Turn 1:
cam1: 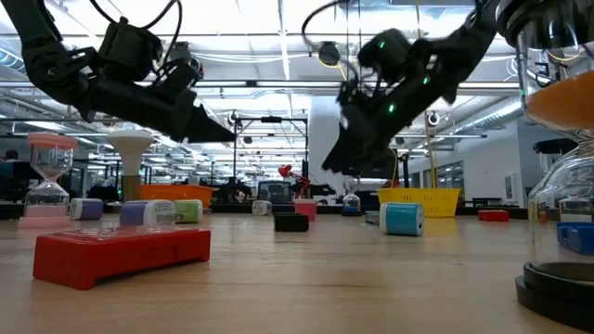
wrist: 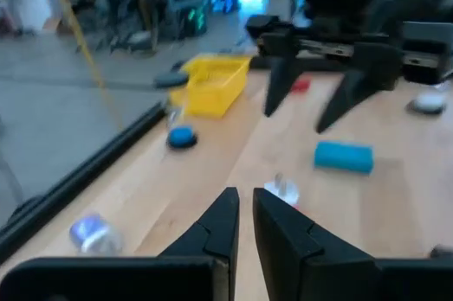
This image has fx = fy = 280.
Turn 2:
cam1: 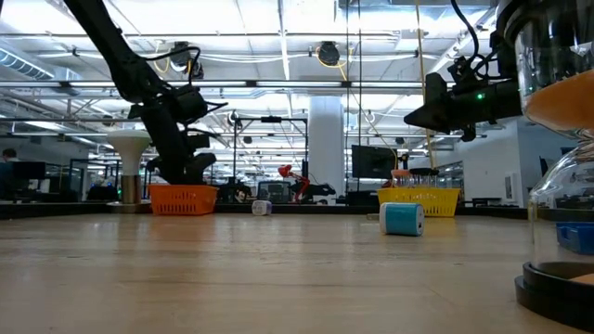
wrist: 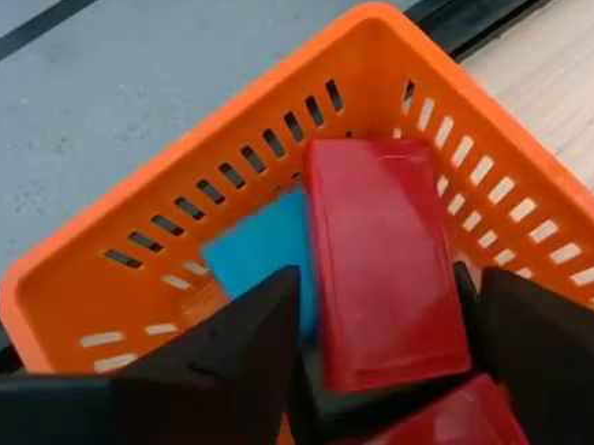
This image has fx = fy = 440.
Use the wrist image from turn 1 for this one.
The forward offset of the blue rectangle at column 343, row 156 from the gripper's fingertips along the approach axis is 19.9 centimetres.
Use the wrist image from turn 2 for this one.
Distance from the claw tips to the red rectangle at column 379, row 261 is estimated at 0.8 centimetres.
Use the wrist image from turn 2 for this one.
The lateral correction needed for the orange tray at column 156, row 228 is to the left.
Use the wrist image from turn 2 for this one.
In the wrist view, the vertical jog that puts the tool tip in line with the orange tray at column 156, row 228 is 1.2 centimetres up.
